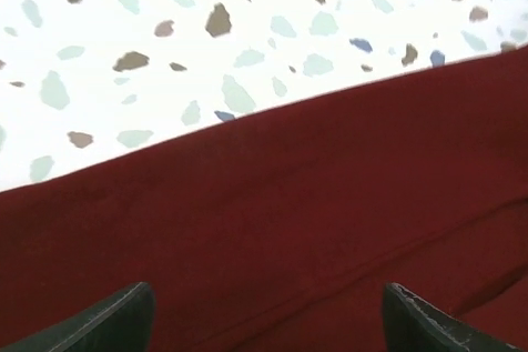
The lateral correction needed for the maroon cloth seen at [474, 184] is to the right.
The forward distance from the fingertips along the tool axis to the maroon cloth is 10.8 centimeters.
